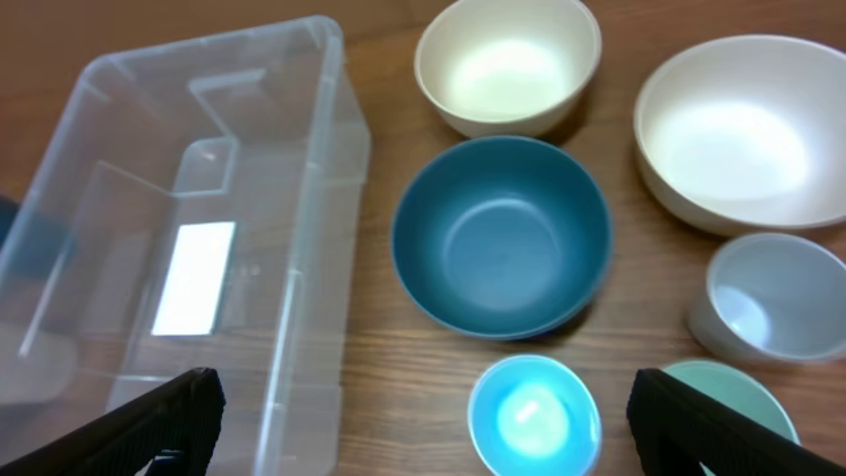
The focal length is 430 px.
How much do the fingers need to go left or right to get in line with the grey cup @ (775,298)? (Unit: cm) Roughly is fine. Return JSON. Count right as positive.
=> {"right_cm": 25}
Compute the lateral displacement of the light blue cup @ (532,413) from the center of the fingertips. (Unit: cm) Roughly is fine. Return JSON. Count right as positive.
=> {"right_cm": 8}
how should the end effector move to reach the white bowl @ (747,126), relative to itself
(Unit: cm) Roughly is fine. Return JSON. Count right and down and forward as positive.
=> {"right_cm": 29, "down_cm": 0, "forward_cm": 31}
Which is closer to the manipulator's fingertips, the cream bowl @ (506,65) or the blue bowl @ (502,238)? Return JSON.
=> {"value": "blue bowl"}
how far is the light blue cup @ (532,413) off the gripper line vertically in the hand cam
(Unit: cm) Roughly is fine. Return JSON. Positive means down.
=> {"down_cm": 18}
How far forward must the end effector still travel before its fingertips come level with the light blue cup @ (532,413)? (Unit: cm) Roughly is fine. Return JSON.
=> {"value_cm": 16}
